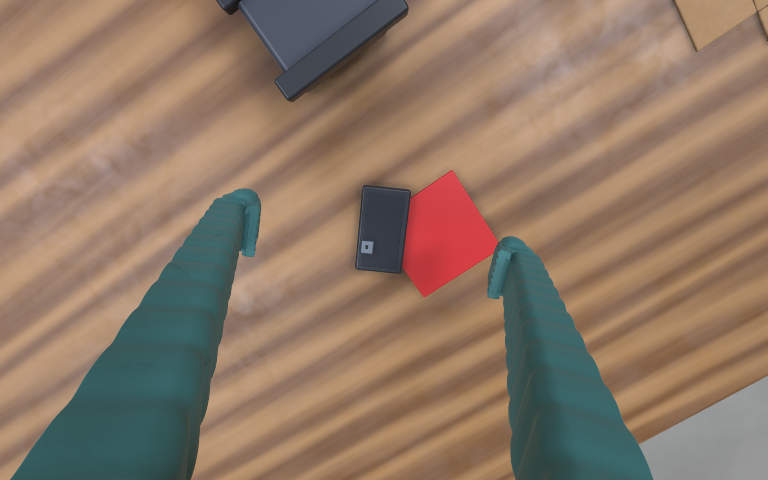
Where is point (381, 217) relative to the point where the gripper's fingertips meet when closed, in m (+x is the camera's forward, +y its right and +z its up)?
(0.066, 0.003, 0.023)

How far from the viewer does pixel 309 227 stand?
383 mm

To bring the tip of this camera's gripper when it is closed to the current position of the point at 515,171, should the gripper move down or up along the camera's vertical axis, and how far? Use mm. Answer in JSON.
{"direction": "up", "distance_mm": 70}

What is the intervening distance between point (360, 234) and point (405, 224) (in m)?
0.05

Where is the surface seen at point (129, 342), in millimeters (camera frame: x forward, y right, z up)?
(87, -61, -25)

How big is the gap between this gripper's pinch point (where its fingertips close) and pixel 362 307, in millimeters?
127

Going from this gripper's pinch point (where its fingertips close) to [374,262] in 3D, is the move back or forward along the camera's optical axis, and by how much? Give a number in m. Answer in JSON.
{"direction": "forward", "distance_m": 0.077}

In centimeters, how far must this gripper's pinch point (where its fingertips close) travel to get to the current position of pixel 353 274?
10.3

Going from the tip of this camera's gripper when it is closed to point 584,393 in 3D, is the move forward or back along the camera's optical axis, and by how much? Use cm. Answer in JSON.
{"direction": "back", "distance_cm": 20.3}

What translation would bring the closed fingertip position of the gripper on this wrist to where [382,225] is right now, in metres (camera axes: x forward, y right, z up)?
(0.068, 0.004, 0.015)

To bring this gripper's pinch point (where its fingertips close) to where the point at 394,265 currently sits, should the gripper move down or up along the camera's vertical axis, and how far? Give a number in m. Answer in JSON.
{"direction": "down", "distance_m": 0.026}

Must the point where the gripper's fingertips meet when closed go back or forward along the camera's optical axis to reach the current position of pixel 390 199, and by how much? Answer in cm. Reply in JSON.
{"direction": "forward", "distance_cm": 6.2}

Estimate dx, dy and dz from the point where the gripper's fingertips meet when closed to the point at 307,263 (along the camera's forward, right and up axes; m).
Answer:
(0.089, -0.077, -0.025)

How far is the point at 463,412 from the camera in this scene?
0.43 m

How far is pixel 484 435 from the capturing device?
44.2cm

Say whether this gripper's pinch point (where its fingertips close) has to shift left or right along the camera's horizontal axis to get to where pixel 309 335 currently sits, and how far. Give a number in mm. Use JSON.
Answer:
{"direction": "left", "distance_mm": 79}

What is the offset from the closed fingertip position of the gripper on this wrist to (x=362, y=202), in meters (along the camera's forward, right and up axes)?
(0.064, -0.016, 0.038)

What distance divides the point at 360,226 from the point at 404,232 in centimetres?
4.6

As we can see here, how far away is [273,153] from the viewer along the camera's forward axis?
1.199 ft

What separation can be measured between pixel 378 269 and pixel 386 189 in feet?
0.28
